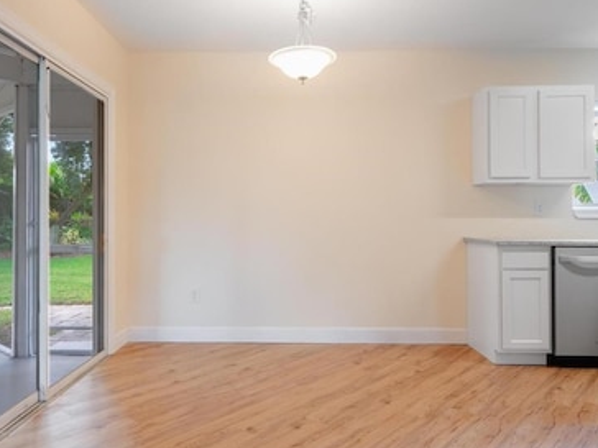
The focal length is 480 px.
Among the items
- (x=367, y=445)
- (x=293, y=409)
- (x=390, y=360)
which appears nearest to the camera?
(x=367, y=445)

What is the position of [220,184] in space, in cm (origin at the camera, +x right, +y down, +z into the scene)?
(-74, -37, 445)

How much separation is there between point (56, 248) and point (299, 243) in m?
2.09

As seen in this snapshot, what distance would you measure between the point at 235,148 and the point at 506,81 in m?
2.58

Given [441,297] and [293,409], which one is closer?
[293,409]

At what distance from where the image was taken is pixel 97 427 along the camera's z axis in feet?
8.48

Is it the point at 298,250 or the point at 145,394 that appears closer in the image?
the point at 145,394

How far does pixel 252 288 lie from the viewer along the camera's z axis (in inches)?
176

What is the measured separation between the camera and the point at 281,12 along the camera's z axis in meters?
3.53

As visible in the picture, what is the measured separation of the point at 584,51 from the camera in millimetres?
4479

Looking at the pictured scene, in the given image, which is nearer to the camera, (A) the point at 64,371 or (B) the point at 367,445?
(B) the point at 367,445

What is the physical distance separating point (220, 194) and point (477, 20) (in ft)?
8.49

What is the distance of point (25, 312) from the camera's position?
2952 millimetres

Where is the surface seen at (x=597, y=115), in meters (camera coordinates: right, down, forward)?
(2.78, -1.02, 4.59)

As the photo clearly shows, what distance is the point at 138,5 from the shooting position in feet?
11.1

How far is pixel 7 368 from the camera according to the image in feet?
9.39

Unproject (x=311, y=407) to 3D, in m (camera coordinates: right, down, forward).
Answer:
(0.07, 1.10, 2.90)

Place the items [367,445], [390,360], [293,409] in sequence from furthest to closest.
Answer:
1. [390,360]
2. [293,409]
3. [367,445]

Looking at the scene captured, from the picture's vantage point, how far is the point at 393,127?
14.6 feet

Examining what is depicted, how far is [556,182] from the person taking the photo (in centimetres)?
421

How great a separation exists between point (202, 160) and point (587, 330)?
11.4 feet

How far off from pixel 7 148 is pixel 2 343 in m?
1.17

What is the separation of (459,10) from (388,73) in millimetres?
963
